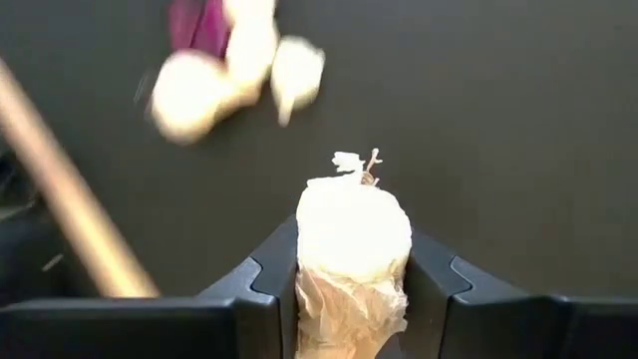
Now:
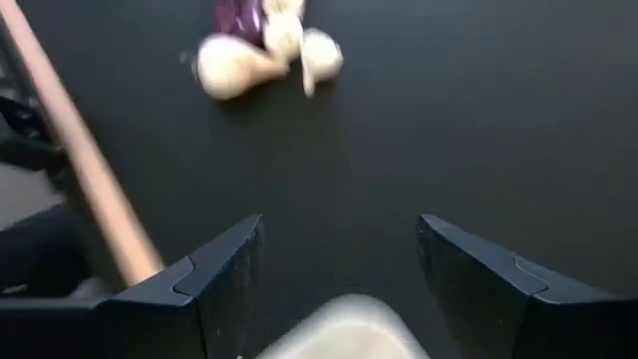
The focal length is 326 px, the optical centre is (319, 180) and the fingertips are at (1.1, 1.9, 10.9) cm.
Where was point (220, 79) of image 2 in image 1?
[181, 124]
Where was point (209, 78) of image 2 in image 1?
[168, 124]
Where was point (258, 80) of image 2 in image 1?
[225, 114]
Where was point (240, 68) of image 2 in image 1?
[202, 108]
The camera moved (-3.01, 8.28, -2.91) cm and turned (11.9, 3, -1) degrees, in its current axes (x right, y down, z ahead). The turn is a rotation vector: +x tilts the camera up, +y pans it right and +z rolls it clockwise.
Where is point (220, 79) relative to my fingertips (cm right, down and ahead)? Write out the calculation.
Match in image 1: (181, 124)
Lens distortion: small
Without the rotation = (181, 124) rotated by (-11.9, -3, 1) degrees = (163, 189)
Disparity in y = 189 - 79 = 110 px
Pixels from centre = 189 - 180 = 9 px
Depth = (focal length * move down - pixels from centre * move ahead) / disparity = (326 * 8.28 - 9 * (-2.91)) / 110 = (2699.28 - (-26.19)) / 110 = 2725.47 / 110 = 24.8 cm
Right of the camera = (x - centre x) * depth / focal length = (220 - 319) * 24.8 / 326 = -7.5 cm
Down from the camera = (y - centre y) * depth / focal length = (79 - 180) * 24.8 / 326 = -7.7 cm
Offset = (right, down, depth) - fingertips = (-7.5, -7.7, 24.8) - (1.1, 1.9, 10.9) = (-8.6, -9.6, 13.9) cm
Would the fingertips close on that exact spot? no
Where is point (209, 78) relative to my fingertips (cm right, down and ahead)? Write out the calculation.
Match in image 1: (168, 124)
Lens distortion: small
Without the rotation = (168, 124) rotated by (-11.9, -3, 1) degrees = (150, 189)
Disparity in y = 189 - 78 = 111 px
Pixels from centre = 189 - 180 = 9 px
Depth = (focal length * move down - pixels from centre * move ahead) / disparity = (326 * 8.28 - 9 * (-2.91)) / 111 = (2699.28 - (-26.19)) / 111 = 2725.47 / 111 = 24.6 cm
Right of the camera = (x - centre x) * depth / focal length = (209 - 319) * 24.6 / 326 = -8.3 cm
Down from the camera = (y - centre y) * depth / focal length = (78 - 180) * 24.6 / 326 = -7.7 cm
Offset = (right, down, depth) - fingertips = (-8.3, -7.7, 24.6) - (1.1, 1.9, 10.9) = (-9.4, -9.6, 13.7) cm
Would the fingertips close on that exact spot? no
